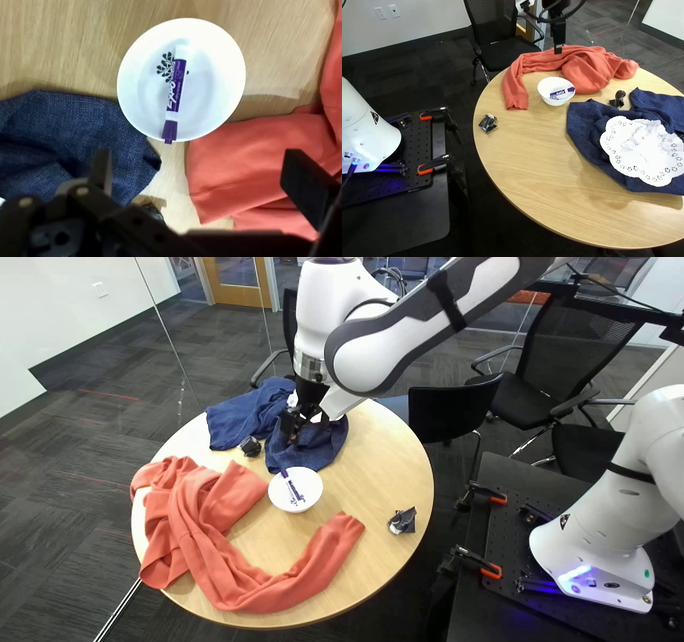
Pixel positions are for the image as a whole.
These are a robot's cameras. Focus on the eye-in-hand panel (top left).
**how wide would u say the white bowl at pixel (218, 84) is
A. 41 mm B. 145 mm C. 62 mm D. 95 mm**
B

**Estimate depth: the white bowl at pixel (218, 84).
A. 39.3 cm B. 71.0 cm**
A

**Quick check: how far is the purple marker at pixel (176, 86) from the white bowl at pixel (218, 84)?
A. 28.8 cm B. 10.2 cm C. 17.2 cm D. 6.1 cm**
D

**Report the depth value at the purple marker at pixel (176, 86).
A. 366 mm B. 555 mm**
A

